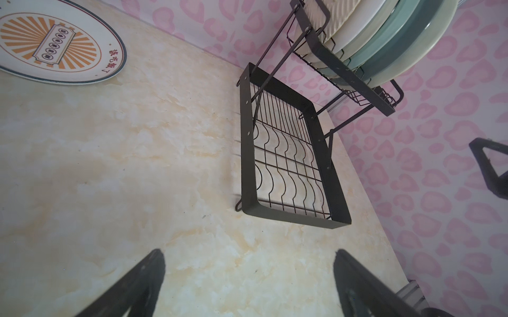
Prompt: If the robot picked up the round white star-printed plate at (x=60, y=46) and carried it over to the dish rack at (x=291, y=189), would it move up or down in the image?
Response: Down

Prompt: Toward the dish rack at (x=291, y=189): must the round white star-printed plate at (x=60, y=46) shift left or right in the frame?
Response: Right

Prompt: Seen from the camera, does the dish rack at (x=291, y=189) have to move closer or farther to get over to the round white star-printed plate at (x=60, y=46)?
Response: Closer

